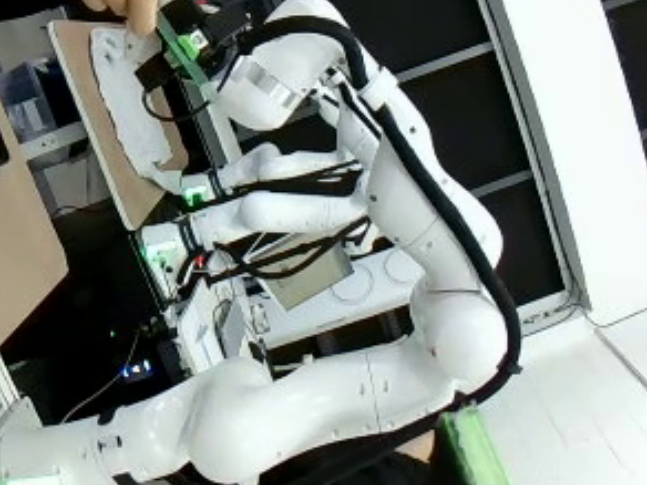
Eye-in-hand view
3D dist pixel (122, 105) to pixel (568, 282) (m): 4.0
pixel (641, 426) camera distance (m): 4.1
range to pixel (539, 324) (m): 5.4
pixel (568, 282) vs pixel (58, 468) closest: pixel (58, 468)
pixel (122, 105) depth estimate (m): 2.3
pixel (1, 475) distance to camera (m): 1.0
depth at pixel (67, 178) (m): 3.1
